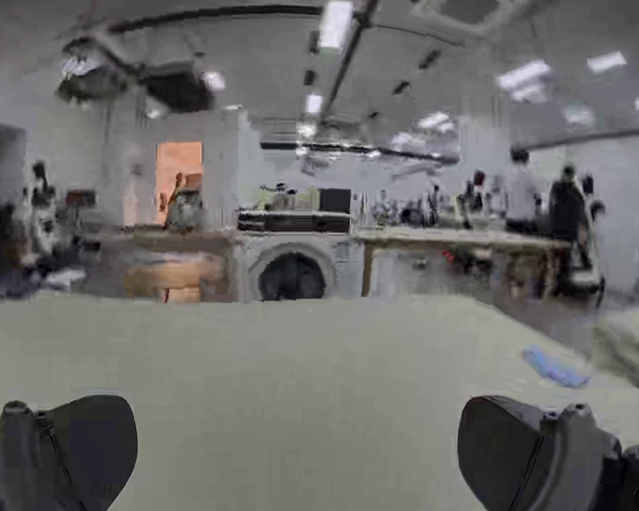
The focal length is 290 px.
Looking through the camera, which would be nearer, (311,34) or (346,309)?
(346,309)

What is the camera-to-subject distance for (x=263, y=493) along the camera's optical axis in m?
0.257

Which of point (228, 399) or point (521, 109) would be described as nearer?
point (228, 399)

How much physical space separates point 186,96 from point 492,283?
6.205 m

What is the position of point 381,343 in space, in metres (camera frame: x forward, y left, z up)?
(0.665, -0.153, -0.213)

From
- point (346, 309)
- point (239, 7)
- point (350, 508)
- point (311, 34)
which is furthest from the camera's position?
point (311, 34)

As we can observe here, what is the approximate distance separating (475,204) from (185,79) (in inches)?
212.22

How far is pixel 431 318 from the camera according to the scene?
2.690ft

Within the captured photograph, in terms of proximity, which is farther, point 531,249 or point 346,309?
point 531,249

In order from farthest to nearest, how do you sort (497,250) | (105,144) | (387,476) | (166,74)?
(105,144)
(166,74)
(497,250)
(387,476)

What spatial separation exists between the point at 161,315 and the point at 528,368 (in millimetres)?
982

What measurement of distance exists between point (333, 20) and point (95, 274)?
16.265ft

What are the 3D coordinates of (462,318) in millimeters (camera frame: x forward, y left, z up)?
(817, -447, -192)

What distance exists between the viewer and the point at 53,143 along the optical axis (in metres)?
3.430

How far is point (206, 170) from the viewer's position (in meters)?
5.890

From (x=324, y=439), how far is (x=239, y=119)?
263.39 inches

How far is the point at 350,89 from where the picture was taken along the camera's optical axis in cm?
799.3

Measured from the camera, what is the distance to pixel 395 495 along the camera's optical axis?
256mm

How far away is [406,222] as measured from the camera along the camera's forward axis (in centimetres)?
834.0

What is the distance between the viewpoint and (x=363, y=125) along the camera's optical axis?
830.1 cm

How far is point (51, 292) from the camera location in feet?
2.603

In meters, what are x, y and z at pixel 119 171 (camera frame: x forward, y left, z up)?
(4.885, 4.156, 1.789)

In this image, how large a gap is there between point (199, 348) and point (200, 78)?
19.481ft
